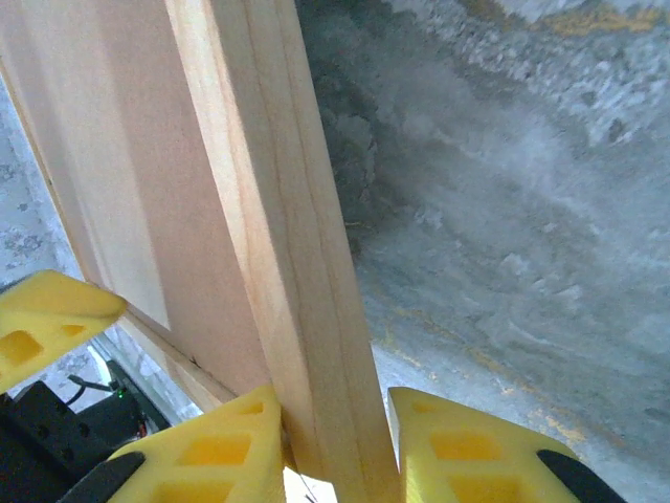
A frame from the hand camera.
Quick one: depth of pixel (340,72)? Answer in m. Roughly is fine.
0.10
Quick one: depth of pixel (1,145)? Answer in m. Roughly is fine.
0.62
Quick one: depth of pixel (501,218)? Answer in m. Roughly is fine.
0.08
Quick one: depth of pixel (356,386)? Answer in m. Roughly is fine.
0.08
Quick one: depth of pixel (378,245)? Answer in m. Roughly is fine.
0.11
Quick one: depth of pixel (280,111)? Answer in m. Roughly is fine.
0.07
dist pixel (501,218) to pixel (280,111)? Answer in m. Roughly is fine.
0.05
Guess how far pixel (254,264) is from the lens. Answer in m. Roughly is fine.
0.07
